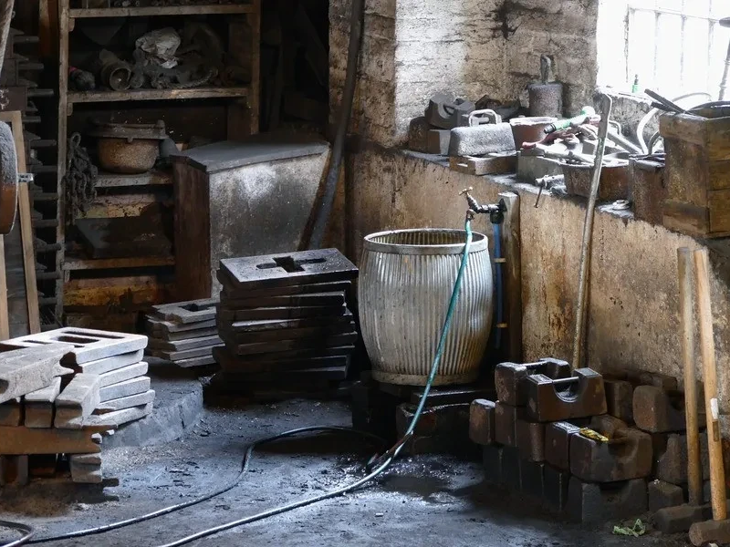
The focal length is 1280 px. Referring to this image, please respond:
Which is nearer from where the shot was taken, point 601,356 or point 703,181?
point 703,181

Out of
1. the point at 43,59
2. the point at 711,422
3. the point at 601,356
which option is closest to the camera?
the point at 711,422

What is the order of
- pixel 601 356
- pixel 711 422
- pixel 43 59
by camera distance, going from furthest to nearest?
pixel 43 59 > pixel 601 356 > pixel 711 422

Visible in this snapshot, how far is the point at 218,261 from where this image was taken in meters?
7.55

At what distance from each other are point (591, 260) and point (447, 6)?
231cm

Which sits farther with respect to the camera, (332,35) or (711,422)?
(332,35)

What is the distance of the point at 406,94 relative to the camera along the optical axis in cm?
728

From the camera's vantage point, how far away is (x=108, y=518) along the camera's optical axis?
5.05 meters

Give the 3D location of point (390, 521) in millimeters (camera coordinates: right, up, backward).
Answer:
(97, -965, -4956)

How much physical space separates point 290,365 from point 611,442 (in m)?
2.27

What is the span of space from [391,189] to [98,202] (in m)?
1.90

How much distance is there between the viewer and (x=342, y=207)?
7.96 metres

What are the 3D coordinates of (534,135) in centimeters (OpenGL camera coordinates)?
(87, 71, -653)

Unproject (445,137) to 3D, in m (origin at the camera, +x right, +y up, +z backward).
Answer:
(0.44, 0.75, -6.98)

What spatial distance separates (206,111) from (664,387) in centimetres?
451

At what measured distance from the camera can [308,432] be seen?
619cm

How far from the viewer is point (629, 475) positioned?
190 inches

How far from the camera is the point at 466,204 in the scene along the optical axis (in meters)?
6.56

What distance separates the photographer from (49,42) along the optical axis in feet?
24.8

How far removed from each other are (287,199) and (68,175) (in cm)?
133

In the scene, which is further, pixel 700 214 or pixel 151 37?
pixel 151 37

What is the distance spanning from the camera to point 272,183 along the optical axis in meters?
7.60

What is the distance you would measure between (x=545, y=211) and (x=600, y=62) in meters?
1.39
